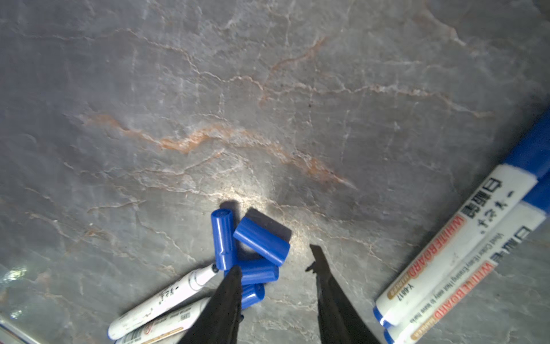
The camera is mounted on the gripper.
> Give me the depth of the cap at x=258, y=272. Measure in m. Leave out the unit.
0.121
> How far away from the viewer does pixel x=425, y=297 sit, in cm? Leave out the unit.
10.6
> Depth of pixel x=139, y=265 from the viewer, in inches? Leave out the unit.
5.9
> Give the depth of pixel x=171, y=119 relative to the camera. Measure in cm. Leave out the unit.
11.8
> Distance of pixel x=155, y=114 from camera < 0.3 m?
Yes
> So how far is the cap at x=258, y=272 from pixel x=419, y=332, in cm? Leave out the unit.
9.7
